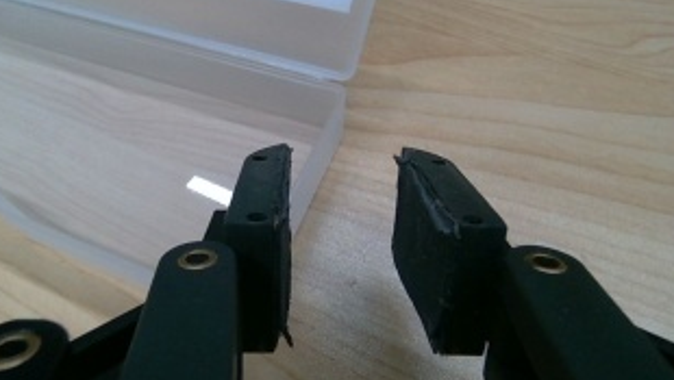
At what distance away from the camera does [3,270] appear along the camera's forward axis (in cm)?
12.7

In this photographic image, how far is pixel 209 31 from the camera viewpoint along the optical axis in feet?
0.536

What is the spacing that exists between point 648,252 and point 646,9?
104 mm

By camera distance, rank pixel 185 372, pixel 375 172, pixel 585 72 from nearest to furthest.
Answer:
pixel 185 372 → pixel 375 172 → pixel 585 72

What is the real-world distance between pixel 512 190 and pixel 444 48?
0.061 m

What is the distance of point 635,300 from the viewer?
123 millimetres

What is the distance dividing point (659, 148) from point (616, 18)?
61mm

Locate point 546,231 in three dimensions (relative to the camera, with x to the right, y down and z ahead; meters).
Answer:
(0.057, 0.011, 0.133)

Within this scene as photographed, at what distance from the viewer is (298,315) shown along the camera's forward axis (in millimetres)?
121

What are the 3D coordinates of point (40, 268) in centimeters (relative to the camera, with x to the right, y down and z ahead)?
(-8.4, 2.2, 12.7)

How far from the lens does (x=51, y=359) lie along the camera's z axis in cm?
5.3

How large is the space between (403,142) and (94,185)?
0.320 feet

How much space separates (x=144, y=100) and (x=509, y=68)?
0.128m

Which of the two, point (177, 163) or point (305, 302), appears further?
point (177, 163)

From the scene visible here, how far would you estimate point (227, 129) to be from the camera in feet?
0.503

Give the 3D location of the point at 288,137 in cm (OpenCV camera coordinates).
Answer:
(-1.6, -1.7, 15.1)

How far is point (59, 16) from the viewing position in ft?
0.563

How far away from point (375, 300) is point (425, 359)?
0.018 m

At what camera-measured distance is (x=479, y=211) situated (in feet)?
0.257

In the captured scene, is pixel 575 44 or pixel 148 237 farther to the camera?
pixel 575 44

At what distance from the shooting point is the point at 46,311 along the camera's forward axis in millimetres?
121

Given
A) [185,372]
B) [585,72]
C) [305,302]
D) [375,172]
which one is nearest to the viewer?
[185,372]

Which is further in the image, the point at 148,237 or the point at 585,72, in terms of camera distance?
the point at 585,72
